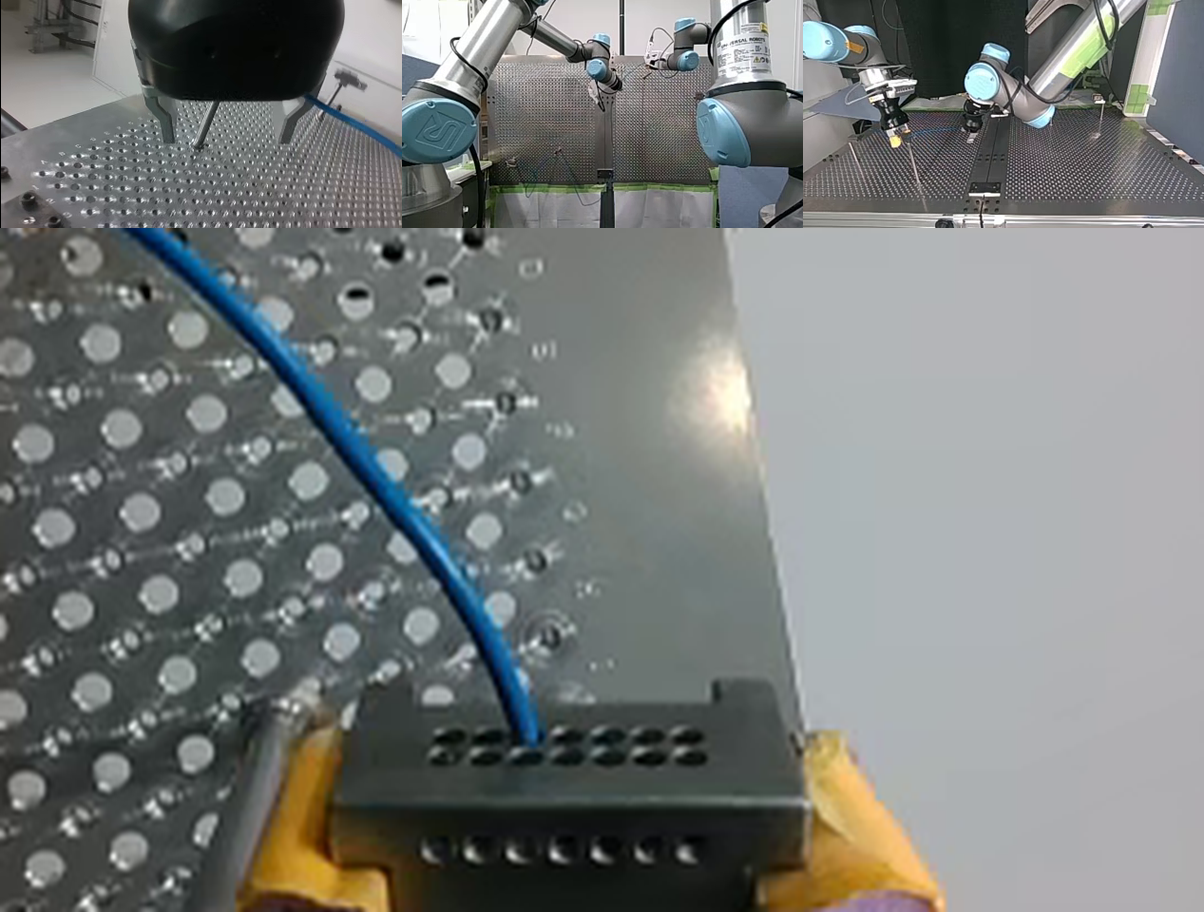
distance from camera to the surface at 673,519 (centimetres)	33.9
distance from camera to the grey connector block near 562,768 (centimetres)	11.8
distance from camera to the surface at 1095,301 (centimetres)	38.6
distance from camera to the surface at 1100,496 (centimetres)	38.7
